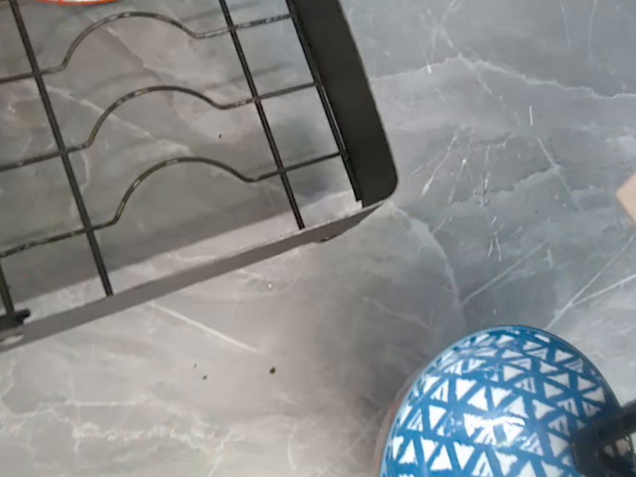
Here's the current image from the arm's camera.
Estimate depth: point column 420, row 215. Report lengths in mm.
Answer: It's about 307 millimeters away.
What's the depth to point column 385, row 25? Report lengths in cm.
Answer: Somewhere near 32 centimeters.
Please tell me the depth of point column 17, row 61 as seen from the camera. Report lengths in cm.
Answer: 27 centimeters.
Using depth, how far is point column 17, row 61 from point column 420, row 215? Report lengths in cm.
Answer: Around 21 centimeters.
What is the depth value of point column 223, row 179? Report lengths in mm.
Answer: Its depth is about 285 millimeters.
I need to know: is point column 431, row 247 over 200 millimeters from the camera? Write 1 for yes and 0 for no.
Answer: 1
